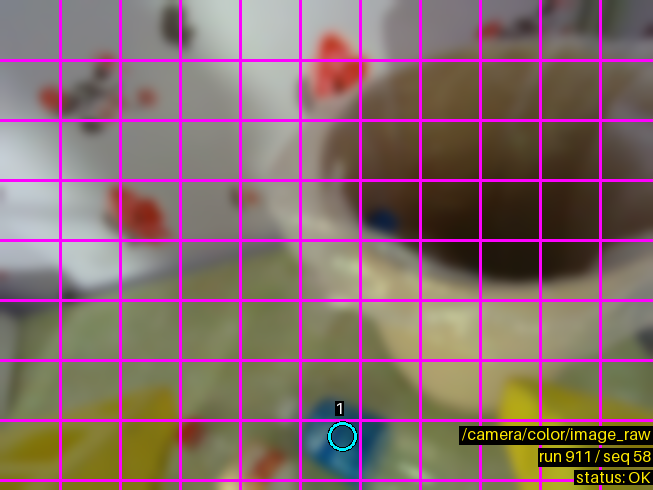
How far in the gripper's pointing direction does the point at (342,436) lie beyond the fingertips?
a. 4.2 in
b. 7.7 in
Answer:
b
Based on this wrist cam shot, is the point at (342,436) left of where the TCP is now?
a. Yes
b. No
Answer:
b
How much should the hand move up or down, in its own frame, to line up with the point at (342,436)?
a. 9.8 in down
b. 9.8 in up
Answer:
a
